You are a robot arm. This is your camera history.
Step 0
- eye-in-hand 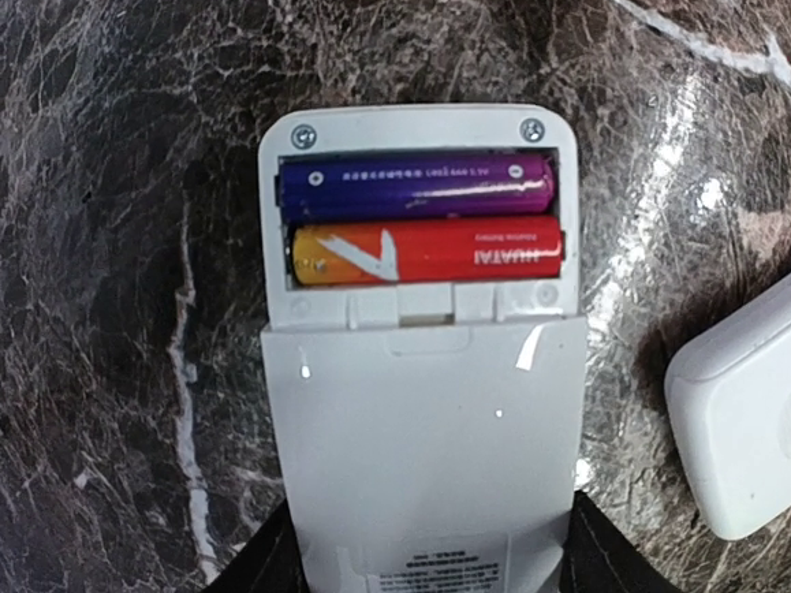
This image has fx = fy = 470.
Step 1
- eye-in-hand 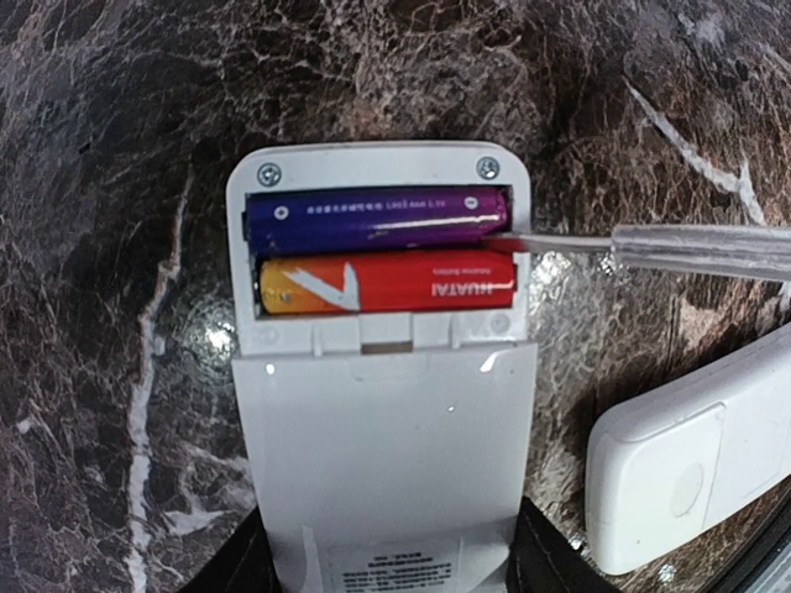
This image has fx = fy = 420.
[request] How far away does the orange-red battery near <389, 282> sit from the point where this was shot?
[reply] The camera sees the orange-red battery near <389, 282> at a depth of 7 cm.
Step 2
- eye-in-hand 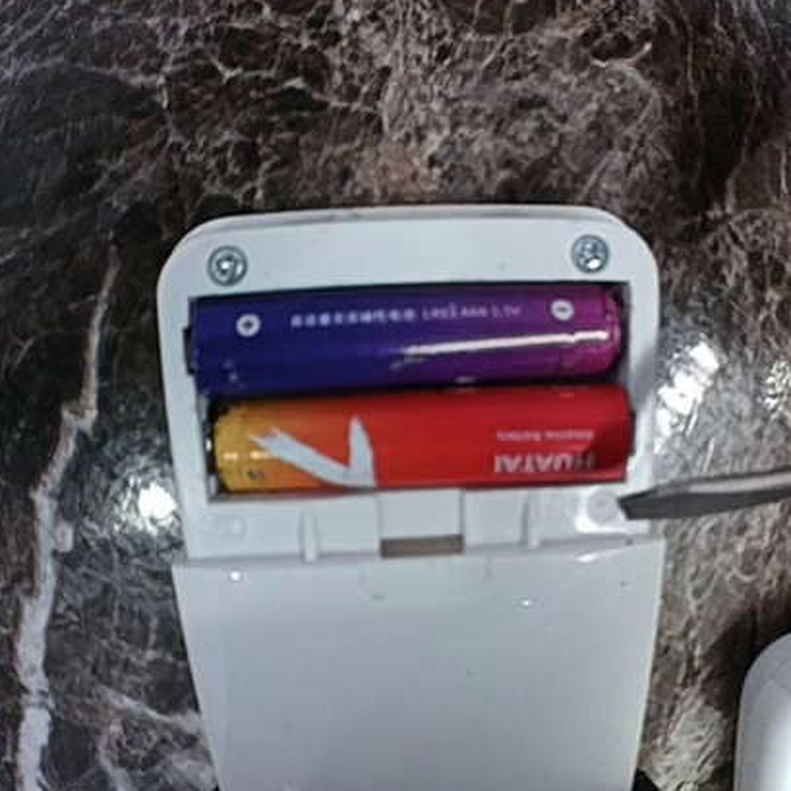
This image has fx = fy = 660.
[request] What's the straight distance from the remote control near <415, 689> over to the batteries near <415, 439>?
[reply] The vector from the remote control near <415, 689> to the batteries near <415, 439> has a length of 3 cm.
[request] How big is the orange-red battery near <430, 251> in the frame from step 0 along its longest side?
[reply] The real-world length of the orange-red battery near <430, 251> in the frame from step 0 comes to approximately 4 cm.
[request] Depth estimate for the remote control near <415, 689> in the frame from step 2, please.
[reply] Seen from the camera, the remote control near <415, 689> in the frame from step 2 lies at a depth of 7 cm.
